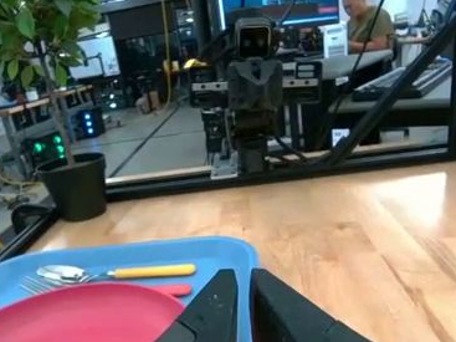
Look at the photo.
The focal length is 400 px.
Only counting the approach direction, the plate seen at (27, 338) is forward of the fingertip plane by 230 millimetres.
Looking through the wrist camera, the vertical separation between the gripper's forward line and the plate seen at (27, 338) is 182 millimetres down.
Relative to the end effector, the plate seen at (27, 338) falls on the left.
